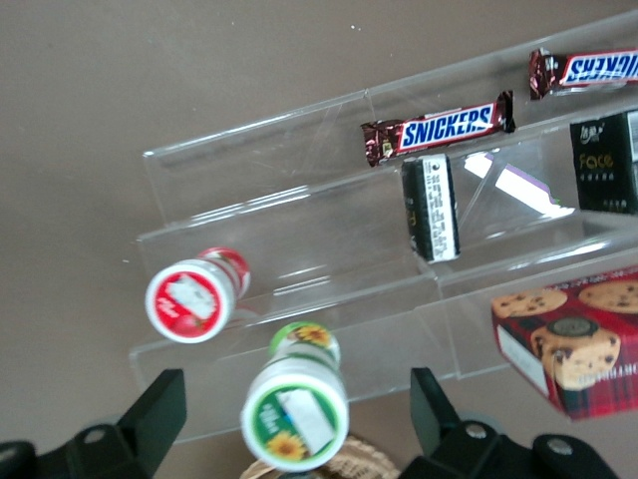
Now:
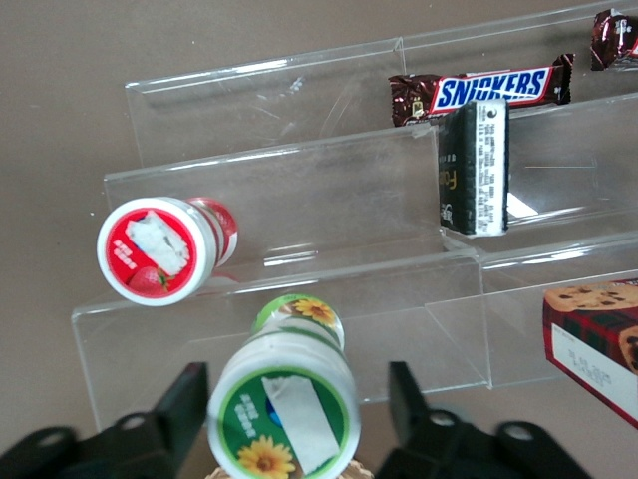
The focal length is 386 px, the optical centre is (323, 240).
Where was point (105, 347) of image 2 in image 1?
[158, 376]
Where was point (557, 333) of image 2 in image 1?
[502, 332]
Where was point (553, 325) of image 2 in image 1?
[499, 326]
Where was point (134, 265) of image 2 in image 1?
[175, 315]
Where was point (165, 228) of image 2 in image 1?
[196, 285]
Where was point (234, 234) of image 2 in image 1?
[247, 273]
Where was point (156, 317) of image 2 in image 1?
[194, 349]
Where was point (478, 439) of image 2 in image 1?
on the gripper
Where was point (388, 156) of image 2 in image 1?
[368, 187]
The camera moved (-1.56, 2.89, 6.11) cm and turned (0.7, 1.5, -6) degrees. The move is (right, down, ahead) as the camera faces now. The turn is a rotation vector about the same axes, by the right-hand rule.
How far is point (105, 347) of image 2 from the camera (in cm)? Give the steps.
Match in image 1: (158, 376)
Lens distortion: small
With the camera's turn undone = (158, 376) rotated by (-0.7, -1.5, 6) degrees = (131, 364)
Parallax in x = 131 - 105 = 26 px
Pixels from centre = 131 - 323 = -192 px
Depth = (focal length * move right - pixels from centre * move ahead) / parallax = (386 * (-1.56) - (-192) * 6.11) / 26 = (-602.16 - (-1173.12)) / 26 = 570.96 / 26 = 22.0 cm
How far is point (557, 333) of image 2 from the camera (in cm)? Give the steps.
Match in image 1: (502, 332)
Lens distortion: small
With the camera's turn undone = (502, 332) rotated by (-0.7, -1.5, 6) degrees = (480, 353)
Parallax in x = 480 - 557 = -77 px
Pixels from centre = 480 - 323 = 157 px
Depth = (focal length * move right - pixels from centre * move ahead) / parallax = (386 * (-1.56) - 157 * 6.11) / (-77) = (-602.16 - 959.27) / (-77) = -1561.43 / (-77) = 20.3 cm
